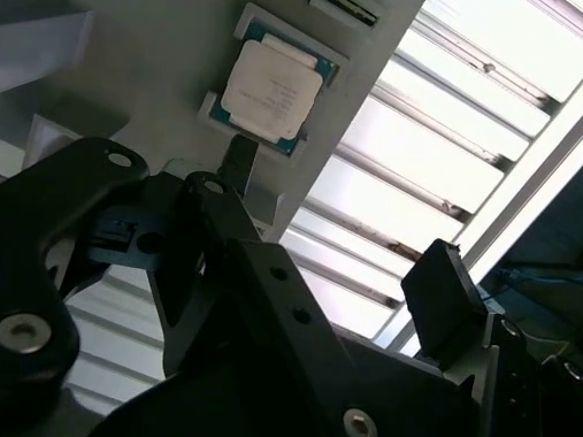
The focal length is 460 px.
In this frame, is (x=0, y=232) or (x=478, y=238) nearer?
(x=0, y=232)

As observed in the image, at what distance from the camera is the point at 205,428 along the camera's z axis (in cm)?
6.3

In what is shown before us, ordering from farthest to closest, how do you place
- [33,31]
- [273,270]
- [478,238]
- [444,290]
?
1. [478,238]
2. [33,31]
3. [444,290]
4. [273,270]

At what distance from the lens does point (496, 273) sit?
47.51 inches

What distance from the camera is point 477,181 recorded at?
27.1cm

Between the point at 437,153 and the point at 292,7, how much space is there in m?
0.114

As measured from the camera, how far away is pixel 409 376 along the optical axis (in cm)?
8.7

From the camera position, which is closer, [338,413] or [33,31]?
[338,413]

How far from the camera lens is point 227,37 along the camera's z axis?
23.4cm

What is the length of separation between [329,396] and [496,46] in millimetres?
232

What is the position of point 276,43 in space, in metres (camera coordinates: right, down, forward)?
(-0.007, -0.085, 0.222)

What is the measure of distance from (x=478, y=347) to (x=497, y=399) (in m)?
0.026

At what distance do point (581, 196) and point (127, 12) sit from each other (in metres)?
1.217

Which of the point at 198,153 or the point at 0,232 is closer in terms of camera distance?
the point at 0,232

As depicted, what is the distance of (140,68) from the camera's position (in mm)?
244

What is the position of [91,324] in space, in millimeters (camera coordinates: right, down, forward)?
(-147, 78, 338)

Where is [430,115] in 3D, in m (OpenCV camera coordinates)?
(0.079, -0.058, 0.255)

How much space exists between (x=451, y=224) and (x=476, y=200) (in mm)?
22

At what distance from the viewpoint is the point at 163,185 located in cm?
11.1

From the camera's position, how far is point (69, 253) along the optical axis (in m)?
0.084

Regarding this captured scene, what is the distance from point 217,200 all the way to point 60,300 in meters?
0.047

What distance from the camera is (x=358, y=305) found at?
1.045 feet

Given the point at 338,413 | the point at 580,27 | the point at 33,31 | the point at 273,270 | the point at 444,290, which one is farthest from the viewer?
the point at 580,27
